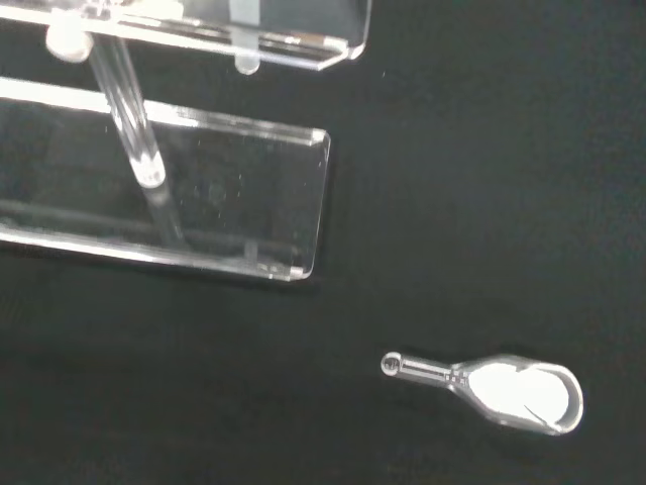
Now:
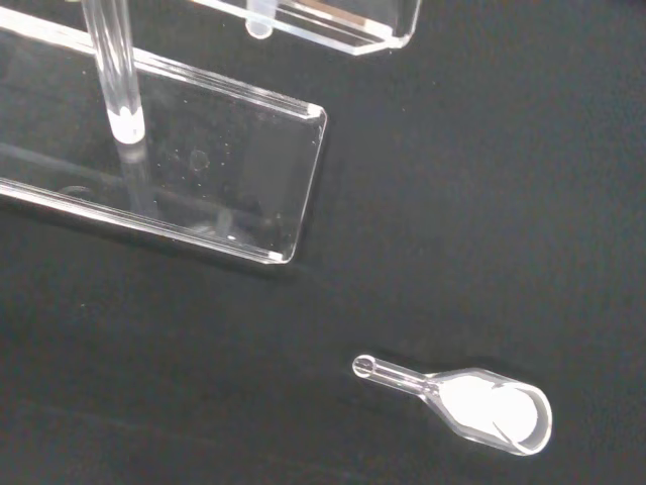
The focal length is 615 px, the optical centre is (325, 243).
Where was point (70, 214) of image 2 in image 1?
[107, 256]
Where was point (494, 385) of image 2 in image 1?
[518, 368]
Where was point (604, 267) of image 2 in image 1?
[617, 245]
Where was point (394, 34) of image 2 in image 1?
[348, 45]
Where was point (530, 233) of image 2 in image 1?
[539, 222]
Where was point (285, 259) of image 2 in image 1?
[305, 273]
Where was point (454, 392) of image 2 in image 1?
[483, 380]
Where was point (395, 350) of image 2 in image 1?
[420, 347]
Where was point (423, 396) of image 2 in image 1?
[451, 387]
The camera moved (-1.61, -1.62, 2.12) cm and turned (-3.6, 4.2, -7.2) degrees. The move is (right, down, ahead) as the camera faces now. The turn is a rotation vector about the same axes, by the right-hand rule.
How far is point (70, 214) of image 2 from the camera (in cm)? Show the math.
Match in image 1: (107, 256)
Lens distortion: small
Corrected for the turn = (107, 256) rotated by (3.6, -4.2, 7.2) degrees = (57, 186)
Disparity in y = 186 - 214 = -28 px
Pixels from centre = 186 - 243 = -57 px
Depth = (focal length * move down - pixels from centre * move ahead) / disparity = (615 * (-1.62) - (-57) * 2.12) / (-28) = (-996.3 - (-120.84)) / (-28) = -875.46 / (-28) = 31.3 cm
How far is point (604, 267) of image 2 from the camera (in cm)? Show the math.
Match in image 1: (617, 245)
Lens distortion: small
Corrected for the turn = (617, 245) rotated by (3.6, -4.2, 7.2) degrees = (564, 240)
Disparity in x = 564 - 604 = -40 px
Pixels from centre = 564 - 325 = 239 px
Depth = (focal length * move right - pixels from centre * move ahead) / disparity = (615 * (-1.61) - 239 * 2.12) / (-40) = (-990.15 - 506.68) / (-40) = -1496.83 / (-40) = 37.4 cm
